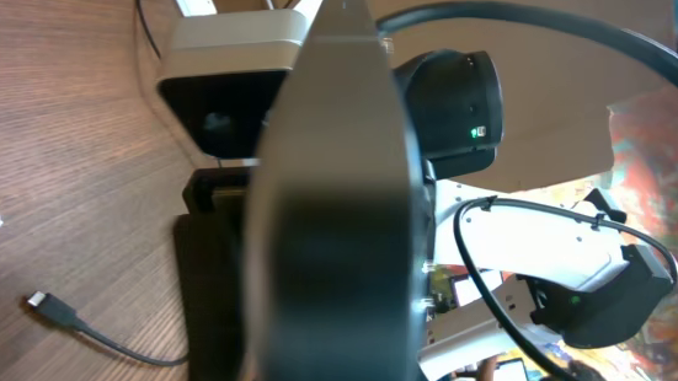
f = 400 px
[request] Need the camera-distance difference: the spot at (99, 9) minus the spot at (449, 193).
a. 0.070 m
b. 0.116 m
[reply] a
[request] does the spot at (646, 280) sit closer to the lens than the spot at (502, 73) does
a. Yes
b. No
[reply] a
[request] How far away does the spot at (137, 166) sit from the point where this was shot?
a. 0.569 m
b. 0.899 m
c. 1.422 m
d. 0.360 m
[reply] d
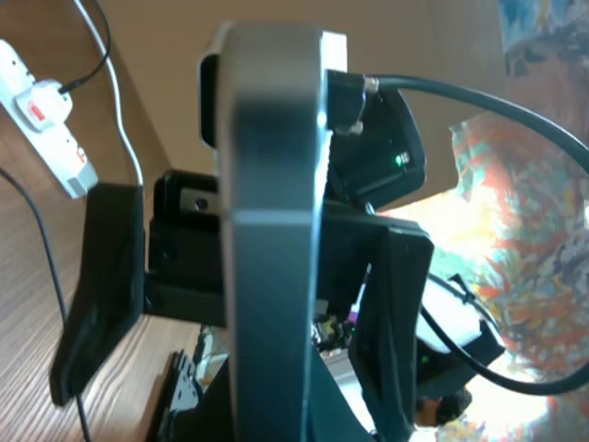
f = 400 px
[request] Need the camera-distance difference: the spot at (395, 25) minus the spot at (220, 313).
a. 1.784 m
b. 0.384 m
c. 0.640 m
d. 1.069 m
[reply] c
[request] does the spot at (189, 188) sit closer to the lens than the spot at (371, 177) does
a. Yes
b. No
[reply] a
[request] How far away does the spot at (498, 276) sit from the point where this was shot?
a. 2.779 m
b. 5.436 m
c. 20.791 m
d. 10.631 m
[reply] a
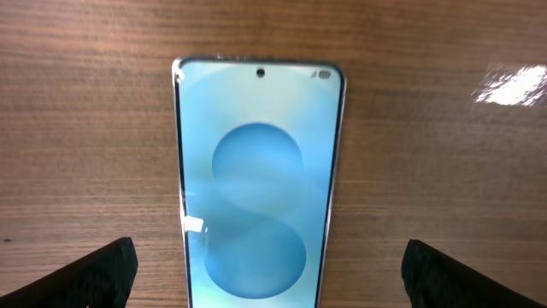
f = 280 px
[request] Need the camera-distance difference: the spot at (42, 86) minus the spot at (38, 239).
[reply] -0.022 m
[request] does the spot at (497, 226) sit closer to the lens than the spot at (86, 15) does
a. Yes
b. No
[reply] b
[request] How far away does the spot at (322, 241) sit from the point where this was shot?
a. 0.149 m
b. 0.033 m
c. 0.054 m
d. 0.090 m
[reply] a
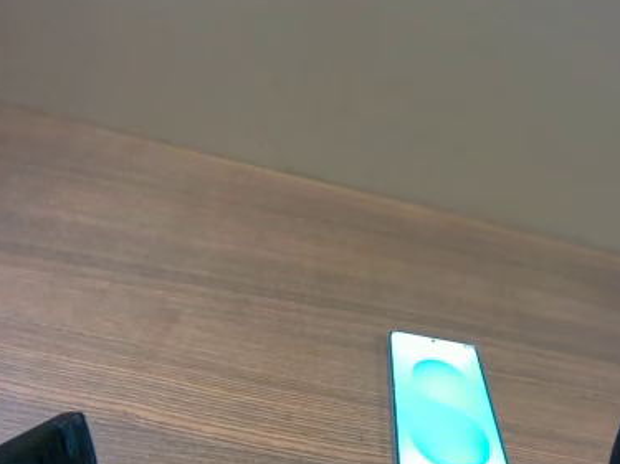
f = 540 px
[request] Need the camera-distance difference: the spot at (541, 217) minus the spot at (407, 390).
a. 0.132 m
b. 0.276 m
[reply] b
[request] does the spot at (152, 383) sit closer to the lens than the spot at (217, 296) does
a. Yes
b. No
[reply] a
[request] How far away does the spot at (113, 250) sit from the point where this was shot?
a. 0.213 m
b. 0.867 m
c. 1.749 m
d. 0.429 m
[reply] d
